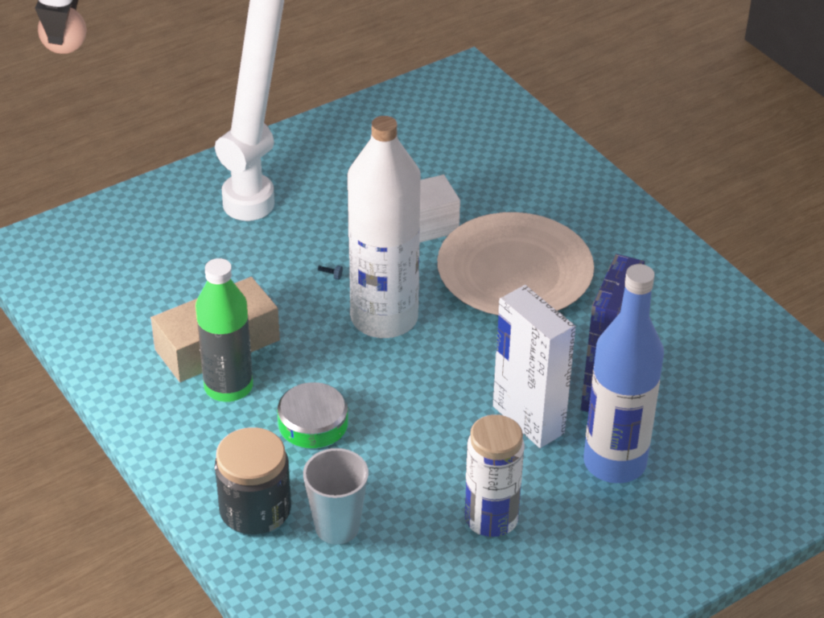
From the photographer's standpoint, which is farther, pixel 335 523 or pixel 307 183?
pixel 307 183

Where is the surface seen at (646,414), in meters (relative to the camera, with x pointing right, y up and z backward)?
(0.268, -0.120, -2.009)

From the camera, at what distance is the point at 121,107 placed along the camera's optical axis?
3.68 metres

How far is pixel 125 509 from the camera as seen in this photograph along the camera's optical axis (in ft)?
9.47

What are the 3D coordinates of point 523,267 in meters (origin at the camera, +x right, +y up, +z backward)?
(0.149, 0.055, -2.349)

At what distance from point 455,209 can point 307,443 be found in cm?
44.0

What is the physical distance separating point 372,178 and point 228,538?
1.496ft

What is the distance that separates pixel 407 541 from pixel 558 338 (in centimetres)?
28.9

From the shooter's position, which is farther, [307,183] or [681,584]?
[307,183]

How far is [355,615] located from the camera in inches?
76.26

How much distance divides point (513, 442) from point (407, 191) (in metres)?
0.35

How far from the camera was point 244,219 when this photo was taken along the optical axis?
2.41 metres

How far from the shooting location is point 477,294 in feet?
7.55

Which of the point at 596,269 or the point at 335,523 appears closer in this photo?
the point at 335,523

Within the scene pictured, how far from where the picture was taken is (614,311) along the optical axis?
2.04 metres

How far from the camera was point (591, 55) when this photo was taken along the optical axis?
3.83 m

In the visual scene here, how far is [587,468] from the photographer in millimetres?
2095
